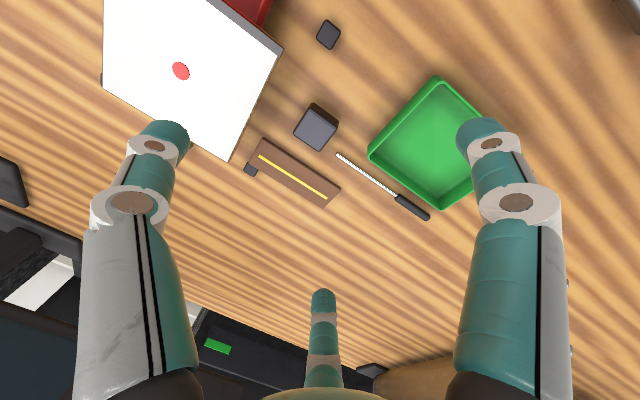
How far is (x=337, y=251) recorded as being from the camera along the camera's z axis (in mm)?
540

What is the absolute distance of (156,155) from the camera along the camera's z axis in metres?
0.086

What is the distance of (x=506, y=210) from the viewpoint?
2.56 inches

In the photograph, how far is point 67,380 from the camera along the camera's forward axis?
1.729ft

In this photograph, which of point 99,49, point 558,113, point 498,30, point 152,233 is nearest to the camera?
point 152,233

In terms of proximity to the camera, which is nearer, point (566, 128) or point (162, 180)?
point (162, 180)

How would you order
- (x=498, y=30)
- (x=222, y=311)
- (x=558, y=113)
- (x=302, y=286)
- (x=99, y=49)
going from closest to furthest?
1. (x=498, y=30)
2. (x=558, y=113)
3. (x=99, y=49)
4. (x=302, y=286)
5. (x=222, y=311)

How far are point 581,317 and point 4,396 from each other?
4.119ft

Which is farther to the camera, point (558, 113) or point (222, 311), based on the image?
point (222, 311)

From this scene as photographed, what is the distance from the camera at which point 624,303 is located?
507 millimetres

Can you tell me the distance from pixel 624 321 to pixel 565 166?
51.8 cm

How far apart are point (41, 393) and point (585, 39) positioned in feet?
3.524

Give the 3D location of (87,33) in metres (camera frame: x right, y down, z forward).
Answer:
(-0.319, -0.228, 0.325)

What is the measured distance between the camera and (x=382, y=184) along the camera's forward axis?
400 mm

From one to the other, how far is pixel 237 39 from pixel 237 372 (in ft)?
4.943

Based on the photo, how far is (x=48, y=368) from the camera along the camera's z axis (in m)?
0.522

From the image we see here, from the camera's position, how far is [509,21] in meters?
0.254

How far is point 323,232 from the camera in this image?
1.664ft

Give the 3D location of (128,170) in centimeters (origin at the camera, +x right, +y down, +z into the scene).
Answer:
(-6.2, -1.0, 7.7)

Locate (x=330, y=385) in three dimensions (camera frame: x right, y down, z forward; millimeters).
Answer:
(5, 82, 104)

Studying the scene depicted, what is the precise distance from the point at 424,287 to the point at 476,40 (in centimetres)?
50.7

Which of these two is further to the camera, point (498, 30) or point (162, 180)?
point (498, 30)

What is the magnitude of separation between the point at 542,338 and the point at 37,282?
3.556 m
